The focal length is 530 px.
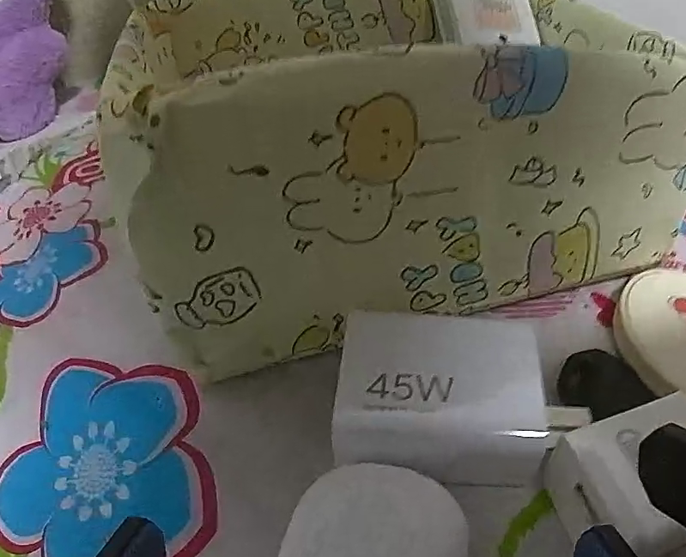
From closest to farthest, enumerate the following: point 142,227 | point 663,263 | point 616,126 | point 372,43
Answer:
point 142,227
point 616,126
point 663,263
point 372,43

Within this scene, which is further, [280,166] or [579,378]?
[579,378]

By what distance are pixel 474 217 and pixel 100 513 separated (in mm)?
141

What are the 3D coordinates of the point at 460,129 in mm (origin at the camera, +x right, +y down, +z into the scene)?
(28, -38, 125)

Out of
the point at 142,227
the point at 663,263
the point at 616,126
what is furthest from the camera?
the point at 663,263

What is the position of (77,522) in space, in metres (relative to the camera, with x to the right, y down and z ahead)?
(-0.082, 0.070, 0.133)

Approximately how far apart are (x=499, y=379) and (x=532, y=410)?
1.3 centimetres

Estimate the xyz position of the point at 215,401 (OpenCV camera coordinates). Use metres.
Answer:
(-0.042, 0.039, 0.164)

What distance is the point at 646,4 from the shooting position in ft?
1.875

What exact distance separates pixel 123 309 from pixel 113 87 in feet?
0.353

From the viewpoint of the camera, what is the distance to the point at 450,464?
12.9cm

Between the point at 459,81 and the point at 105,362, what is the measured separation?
0.151 metres

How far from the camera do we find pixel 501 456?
0.405ft

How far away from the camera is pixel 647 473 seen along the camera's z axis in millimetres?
90

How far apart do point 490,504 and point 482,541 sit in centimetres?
1.2

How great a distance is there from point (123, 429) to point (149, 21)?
0.556ft

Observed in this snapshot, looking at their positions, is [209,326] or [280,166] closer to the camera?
[280,166]

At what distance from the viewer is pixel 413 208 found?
14.0 centimetres

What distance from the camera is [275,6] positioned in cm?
22.6

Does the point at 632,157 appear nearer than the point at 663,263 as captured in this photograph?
Yes

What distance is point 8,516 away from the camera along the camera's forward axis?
0.437ft

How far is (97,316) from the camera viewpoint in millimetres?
198

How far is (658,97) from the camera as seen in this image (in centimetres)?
13.6
